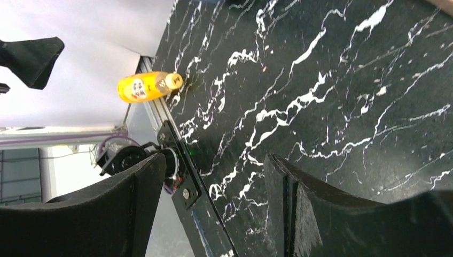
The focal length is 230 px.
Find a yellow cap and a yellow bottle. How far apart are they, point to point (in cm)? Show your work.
Yellow cap: pixel (173, 78), depth ≈ 46.2 cm
Yellow bottle: pixel (143, 87), depth ≈ 48.4 cm
Gap in the image plane ≈ 6.9 cm
Depth gap = 48.4 - 46.2 = 2.2 cm
Straight-line distance = sqrt(gap in the image plane^2 + depth gap^2) = sqrt(6.9^2 + 2.2^2) = 7.2 cm
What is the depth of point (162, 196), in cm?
57.8
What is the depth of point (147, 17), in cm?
55.4
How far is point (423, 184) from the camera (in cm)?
19.2
